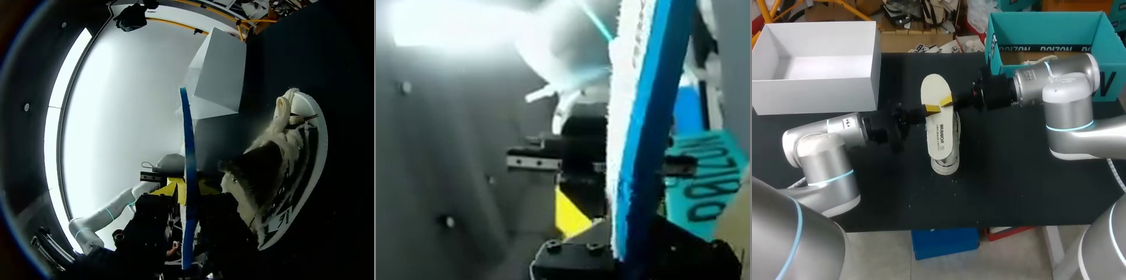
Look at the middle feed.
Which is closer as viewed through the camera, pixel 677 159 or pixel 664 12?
pixel 664 12

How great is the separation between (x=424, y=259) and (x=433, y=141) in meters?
1.192

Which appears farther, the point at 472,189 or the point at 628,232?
the point at 472,189

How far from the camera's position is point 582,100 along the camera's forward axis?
29.3cm

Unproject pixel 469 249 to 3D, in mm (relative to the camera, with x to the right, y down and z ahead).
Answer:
(-1127, 1263, 3191)

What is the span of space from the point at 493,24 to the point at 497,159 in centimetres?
178.6

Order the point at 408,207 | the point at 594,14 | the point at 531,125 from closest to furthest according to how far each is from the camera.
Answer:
the point at 594,14, the point at 408,207, the point at 531,125

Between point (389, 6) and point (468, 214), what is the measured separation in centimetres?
230.6

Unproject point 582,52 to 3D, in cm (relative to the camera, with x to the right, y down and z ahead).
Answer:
(2.1, -10.2, 33.9)

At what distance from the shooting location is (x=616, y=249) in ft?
0.271

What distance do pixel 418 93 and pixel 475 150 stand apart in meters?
1.030

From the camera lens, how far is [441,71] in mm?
2969

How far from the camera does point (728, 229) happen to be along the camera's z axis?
12.9 centimetres

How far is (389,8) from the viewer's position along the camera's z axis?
7.056 feet

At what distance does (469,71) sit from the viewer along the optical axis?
10.990ft

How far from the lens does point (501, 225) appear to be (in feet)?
12.217

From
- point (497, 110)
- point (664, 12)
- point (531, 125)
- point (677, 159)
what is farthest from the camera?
point (531, 125)

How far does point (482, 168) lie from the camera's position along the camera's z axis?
3.558 meters

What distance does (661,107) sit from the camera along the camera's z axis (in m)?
0.067

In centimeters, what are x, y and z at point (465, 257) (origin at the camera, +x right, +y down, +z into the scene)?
(-116.6, 132.5, 311.4)

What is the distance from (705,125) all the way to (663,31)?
4.646 ft

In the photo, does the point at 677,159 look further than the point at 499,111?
No
